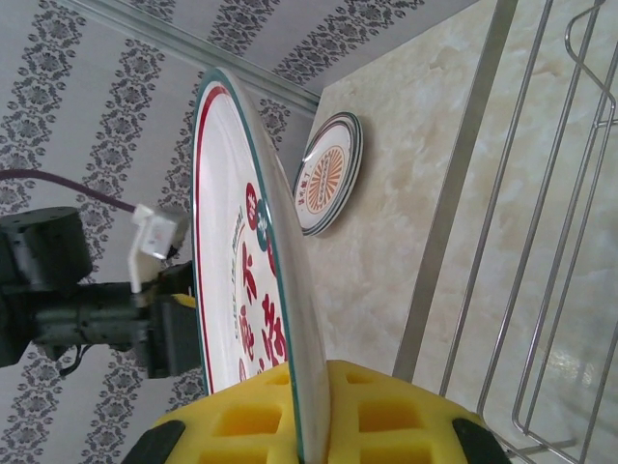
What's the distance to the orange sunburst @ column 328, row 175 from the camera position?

59.2 centimetres

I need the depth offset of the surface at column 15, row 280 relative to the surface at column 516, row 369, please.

4.7 centimetres

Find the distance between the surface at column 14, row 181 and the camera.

64.2 centimetres

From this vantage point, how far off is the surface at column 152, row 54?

70.1 centimetres

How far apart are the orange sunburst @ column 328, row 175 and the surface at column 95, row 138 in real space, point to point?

43.6 centimetres

